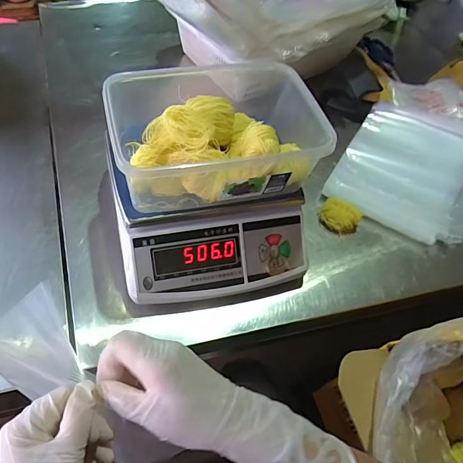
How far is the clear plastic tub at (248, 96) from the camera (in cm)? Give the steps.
Edge pixels: (110, 147), (331, 125)
Physical size ≈ 30.4 cm
Size in pixels = √((331 - 110)² + (147 - 125)²) = 222 px
Focal length ≈ 380 px
Distance from the camera = focal length · physical size / size in pixels = 380 · 30.4 / 222 = 52.0 cm
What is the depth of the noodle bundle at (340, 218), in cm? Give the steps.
Edge pixels: (320, 208), (358, 226)
Physical size ≈ 7.2 cm
Size in pixels = √((358 - 320)² + (226 - 208)²) = 42 px
Distance from the camera = focal length · physical size / size in pixels = 380 · 7.2 / 42 = 65.1 cm
